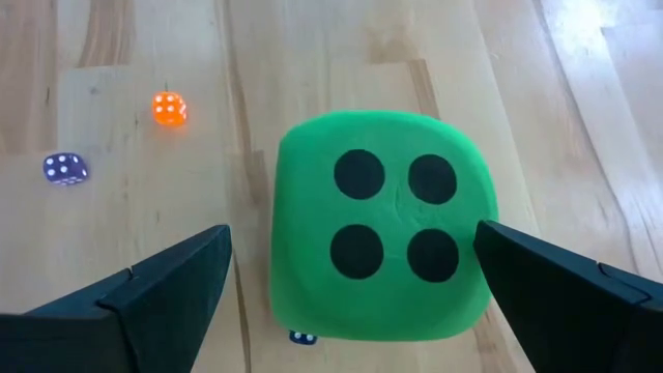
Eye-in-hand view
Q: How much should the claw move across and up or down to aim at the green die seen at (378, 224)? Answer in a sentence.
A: To face the green die seen at (378, 224) head-on, the hand should translate 0.005 metres to the right and 0.005 metres up.
